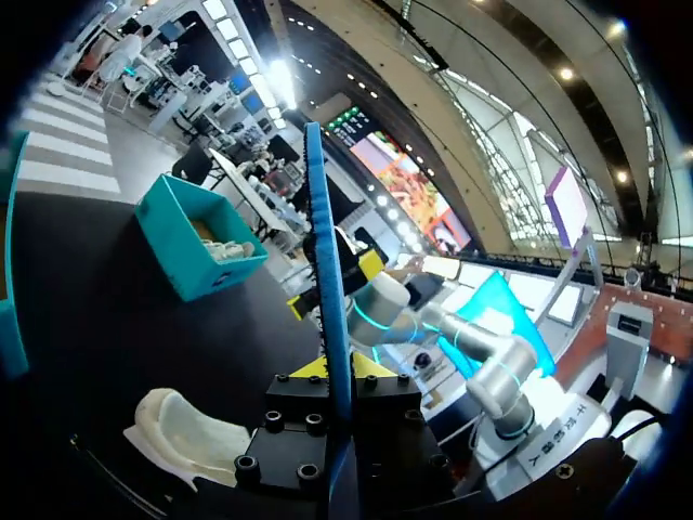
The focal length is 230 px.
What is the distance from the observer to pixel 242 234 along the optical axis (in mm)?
766

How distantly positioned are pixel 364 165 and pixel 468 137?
3152mm

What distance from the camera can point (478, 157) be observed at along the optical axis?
4.63m

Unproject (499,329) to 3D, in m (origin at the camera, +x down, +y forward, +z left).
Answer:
(0.434, 1.243, -1.049)

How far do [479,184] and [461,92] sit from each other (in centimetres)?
242.2

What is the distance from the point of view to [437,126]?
4477mm

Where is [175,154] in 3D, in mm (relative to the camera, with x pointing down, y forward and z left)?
(-1898, 2784, 2871)

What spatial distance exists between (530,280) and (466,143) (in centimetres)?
371.8

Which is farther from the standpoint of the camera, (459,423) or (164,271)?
(459,423)

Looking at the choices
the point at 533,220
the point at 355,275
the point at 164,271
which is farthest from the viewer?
the point at 533,220

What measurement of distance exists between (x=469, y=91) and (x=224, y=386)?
19.281 ft

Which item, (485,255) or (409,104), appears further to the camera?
(485,255)

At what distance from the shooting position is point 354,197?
6.67 meters

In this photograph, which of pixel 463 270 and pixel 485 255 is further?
pixel 485 255

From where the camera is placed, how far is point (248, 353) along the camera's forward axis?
0.52 metres

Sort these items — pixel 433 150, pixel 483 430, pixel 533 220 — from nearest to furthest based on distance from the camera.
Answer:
pixel 483 430 → pixel 533 220 → pixel 433 150

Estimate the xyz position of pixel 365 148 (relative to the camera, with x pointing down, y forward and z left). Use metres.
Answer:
(-3.496, 6.237, -0.640)

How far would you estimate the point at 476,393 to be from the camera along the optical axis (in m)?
0.39

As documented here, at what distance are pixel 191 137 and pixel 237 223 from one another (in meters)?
5.31

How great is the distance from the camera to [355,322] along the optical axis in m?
0.51

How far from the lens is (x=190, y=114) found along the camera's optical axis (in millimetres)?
3572

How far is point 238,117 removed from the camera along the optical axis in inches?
194.36

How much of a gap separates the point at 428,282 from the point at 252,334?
19.677ft
